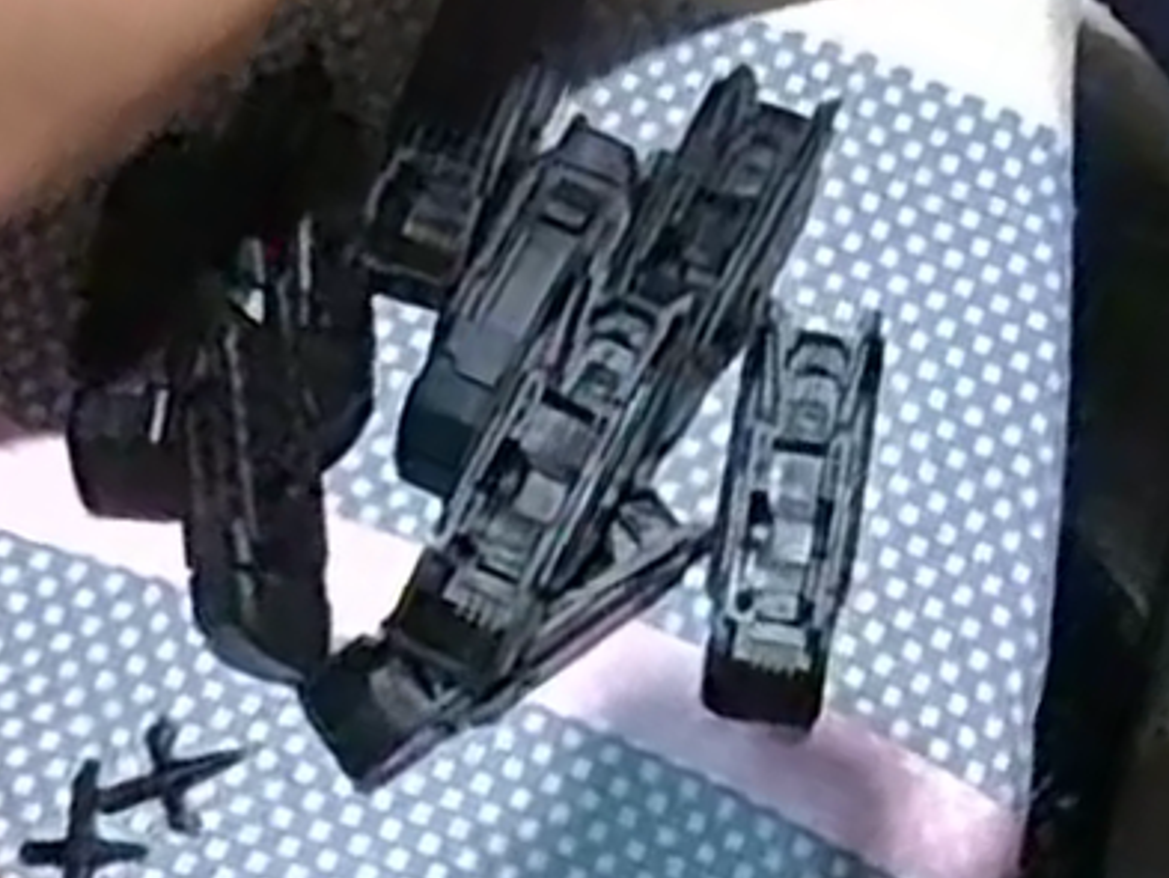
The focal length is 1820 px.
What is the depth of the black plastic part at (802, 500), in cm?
29.2
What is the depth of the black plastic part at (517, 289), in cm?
30.1
